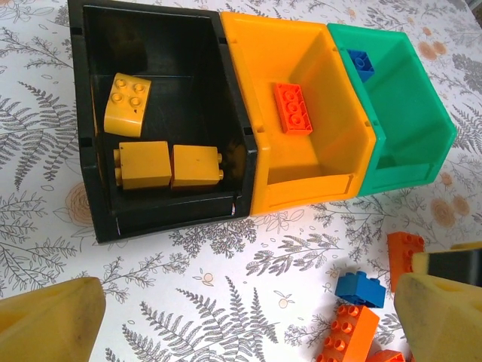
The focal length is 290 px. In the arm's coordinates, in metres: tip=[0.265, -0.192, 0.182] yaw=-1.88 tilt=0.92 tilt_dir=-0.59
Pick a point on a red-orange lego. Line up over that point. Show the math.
Red-orange lego: at (354, 328)
Spot straight below the gripper: (177, 303)
Offset right in the picture ≈ 0.146 m
Offset up in the picture ≈ -0.020 m
Picture right, in the arm's axes = (cos(yaw), sin(yaw)) = (cos(-1.88), sin(-1.88)) = (-0.304, -0.953)
Picture up, in the arm's axes = (-sin(yaw), cos(yaw)) = (0.953, -0.304)
Move = offset right · picture right + offset up · picture up = 0.146 · (-0.304, -0.953) + (-0.020) · (0.953, -0.304) = (-0.063, -0.133) m
New position = tip + move = (0.265, -0.192) + (-0.063, -0.133) = (0.202, -0.325) m
Distance to move = √((-0.063)² + (-0.133)²) = 0.147 m
Lined up already (within 0.02 m)? 0.147 ≥ 0.02, so no
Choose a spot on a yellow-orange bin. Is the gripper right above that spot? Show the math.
Yellow-orange bin: at (318, 166)
Spot straight below the gripper: (177, 303)
Offset right in the picture ≈ 0.144 m
Offset up in the picture ≈ 0.144 m
Picture right, in the arm's axes = (cos(yaw), sin(yaw)) = (cos(-1.88), sin(-1.88)) = (-0.304, -0.953)
Picture up, in the arm's axes = (-sin(yaw), cos(yaw)) = (0.953, -0.304)
Move = offset right · picture right + offset up · picture up = 0.144 · (-0.304, -0.953) + 0.144 · (0.953, -0.304) = (0.093, -0.181) m
New position = tip + move = (0.265, -0.192) + (0.093, -0.181) = (0.358, -0.373) m
Distance to move = √(0.093² + (-0.181)²) = 0.203 m
Lined up (within 0.02 m)? 0.203 ≥ 0.02, so no
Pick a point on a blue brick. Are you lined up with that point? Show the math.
Blue brick: at (360, 290)
Spot straight below the gripper: (177, 303)
Offset right in the picture ≈ 0.157 m
Offset up in the picture ≈ 0.010 m
Picture right, in the arm's axes = (cos(yaw), sin(yaw)) = (cos(-1.88), sin(-1.88)) = (-0.304, -0.953)
Picture up, in the arm's axes = (-sin(yaw), cos(yaw)) = (0.953, -0.304)
Move = offset right · picture right + offset up · picture up = 0.157 · (-0.304, -0.953) + 0.010 · (0.953, -0.304) = (-0.038, -0.153) m
New position = tip + move = (0.265, -0.192) + (-0.038, -0.153) = (0.227, -0.345) m
Distance to move = √((-0.038)² + (-0.153)²) = 0.158 m
Lined up (within 0.02 m)? 0.158 ≥ 0.02, so no
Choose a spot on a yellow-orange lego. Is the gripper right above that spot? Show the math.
Yellow-orange lego: at (129, 92)
Spot straight below the gripper: (177, 303)
Offset right in the picture ≈ -0.062 m
Offset up in the picture ≈ 0.178 m
Picture right, in the arm's axes = (cos(yaw), sin(yaw)) = (cos(-1.88), sin(-1.88)) = (-0.304, -0.953)
Picture up, in the arm's axes = (-sin(yaw), cos(yaw)) = (0.953, -0.304)
Move = offset right · picture right + offset up · picture up = -0.062 · (-0.304, -0.953) + 0.178 · (0.953, -0.304) = (0.188, 0.005) m
New position = tip + move = (0.265, -0.192) + (0.188, 0.005) = (0.453, -0.187) m
Distance to move = √(0.188² + 0.005²) = 0.188 m
Lined up (within 0.02 m)? 0.188 ≥ 0.02, so no
